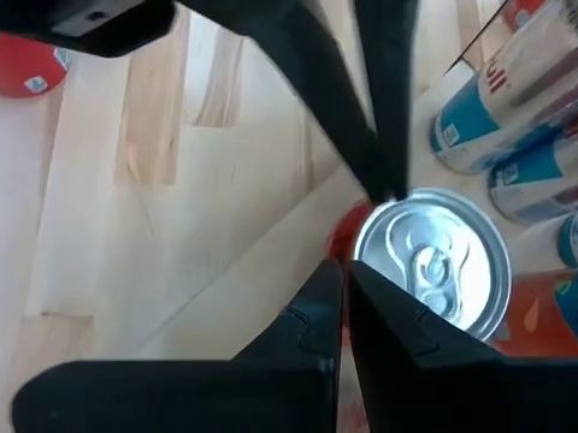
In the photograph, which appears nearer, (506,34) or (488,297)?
(488,297)

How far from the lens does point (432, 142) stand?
266 mm

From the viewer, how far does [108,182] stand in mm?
289

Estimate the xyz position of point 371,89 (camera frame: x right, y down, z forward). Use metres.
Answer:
(0.019, -0.030, 0.090)

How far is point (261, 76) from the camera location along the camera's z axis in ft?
1.056

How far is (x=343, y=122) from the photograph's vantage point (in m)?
0.095

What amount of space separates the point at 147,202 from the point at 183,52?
12.8 centimetres

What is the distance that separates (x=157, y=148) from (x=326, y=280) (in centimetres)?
24.4

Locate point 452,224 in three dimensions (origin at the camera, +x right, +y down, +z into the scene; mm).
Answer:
(54, 3, 126)

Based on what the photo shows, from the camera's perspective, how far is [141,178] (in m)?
0.291

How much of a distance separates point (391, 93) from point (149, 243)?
23.2cm

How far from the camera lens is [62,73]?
293 millimetres

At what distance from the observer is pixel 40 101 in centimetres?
29.8

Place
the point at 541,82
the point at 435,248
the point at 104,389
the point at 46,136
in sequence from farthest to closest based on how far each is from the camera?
the point at 46,136
the point at 541,82
the point at 435,248
the point at 104,389

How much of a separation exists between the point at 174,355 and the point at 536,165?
0.235 meters

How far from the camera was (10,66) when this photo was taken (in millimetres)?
259

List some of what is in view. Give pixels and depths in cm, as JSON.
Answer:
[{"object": "slim blue cans", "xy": [558, 132], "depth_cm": 20.3}]

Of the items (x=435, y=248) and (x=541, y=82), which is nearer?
(x=435, y=248)
